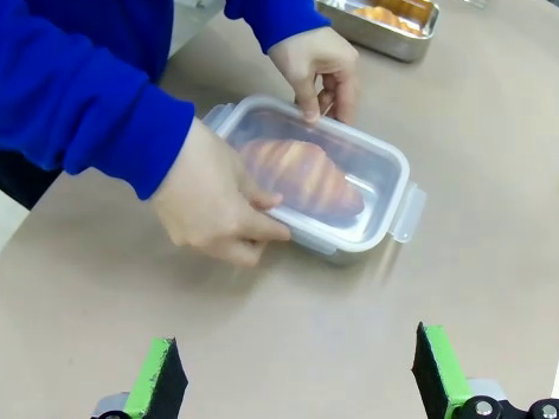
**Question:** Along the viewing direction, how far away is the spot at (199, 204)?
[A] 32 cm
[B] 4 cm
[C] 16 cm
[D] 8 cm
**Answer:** A

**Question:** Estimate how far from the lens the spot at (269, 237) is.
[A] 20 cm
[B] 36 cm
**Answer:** B

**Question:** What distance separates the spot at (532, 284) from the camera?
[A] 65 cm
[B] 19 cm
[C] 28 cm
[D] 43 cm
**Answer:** D

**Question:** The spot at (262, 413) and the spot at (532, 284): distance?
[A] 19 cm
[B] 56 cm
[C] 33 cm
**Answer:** C

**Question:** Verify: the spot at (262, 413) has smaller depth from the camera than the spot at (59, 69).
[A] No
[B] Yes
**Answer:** A

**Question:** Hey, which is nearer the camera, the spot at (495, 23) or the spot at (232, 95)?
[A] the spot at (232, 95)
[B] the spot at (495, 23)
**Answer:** A

